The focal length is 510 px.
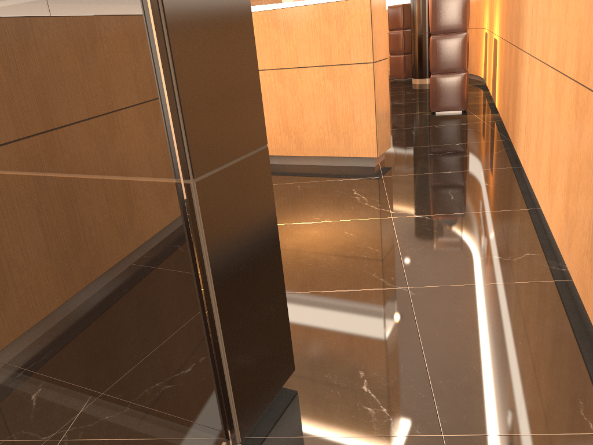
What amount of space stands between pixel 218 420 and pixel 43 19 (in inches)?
46.6

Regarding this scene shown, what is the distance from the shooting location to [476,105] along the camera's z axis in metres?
7.27

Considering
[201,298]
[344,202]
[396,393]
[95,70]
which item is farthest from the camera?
[344,202]

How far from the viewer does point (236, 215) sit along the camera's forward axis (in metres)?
1.53

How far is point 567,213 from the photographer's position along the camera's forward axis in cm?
240

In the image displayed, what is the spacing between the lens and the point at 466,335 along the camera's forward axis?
7.10 ft

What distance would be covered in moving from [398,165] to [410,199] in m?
0.98

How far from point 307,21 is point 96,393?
161 inches

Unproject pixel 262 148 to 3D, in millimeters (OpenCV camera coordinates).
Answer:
(-110, -236, 1643)

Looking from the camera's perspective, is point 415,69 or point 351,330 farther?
point 415,69

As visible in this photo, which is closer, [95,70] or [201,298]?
[95,70]

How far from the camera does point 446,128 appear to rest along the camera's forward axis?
19.7 feet

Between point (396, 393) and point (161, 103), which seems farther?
point (396, 393)

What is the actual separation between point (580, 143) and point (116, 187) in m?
1.94

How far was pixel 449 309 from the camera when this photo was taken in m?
2.36

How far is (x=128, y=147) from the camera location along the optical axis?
1119 millimetres

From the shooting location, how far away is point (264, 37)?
187 inches

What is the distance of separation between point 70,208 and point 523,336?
186cm

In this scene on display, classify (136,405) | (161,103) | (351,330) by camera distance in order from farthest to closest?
(351,330), (161,103), (136,405)

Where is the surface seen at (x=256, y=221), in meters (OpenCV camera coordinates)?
(-0.13, 0.00, 1.64)

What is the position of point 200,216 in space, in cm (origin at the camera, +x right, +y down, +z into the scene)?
(-26, -1, 138)

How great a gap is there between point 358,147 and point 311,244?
176cm

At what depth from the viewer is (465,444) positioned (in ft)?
5.32
